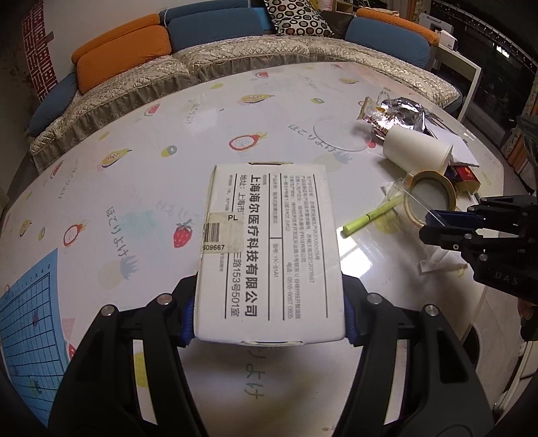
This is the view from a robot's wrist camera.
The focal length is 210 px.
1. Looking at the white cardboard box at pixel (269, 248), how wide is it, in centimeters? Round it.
Approximately 6 centimeters
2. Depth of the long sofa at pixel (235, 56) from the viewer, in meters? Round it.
Approximately 0.86 meters
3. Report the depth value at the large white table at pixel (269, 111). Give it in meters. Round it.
Approximately 0.33 meters
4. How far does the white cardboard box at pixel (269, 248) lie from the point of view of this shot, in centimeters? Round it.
Approximately 9 centimeters
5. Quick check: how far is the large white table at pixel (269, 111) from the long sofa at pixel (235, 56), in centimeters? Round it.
Approximately 84 centimeters
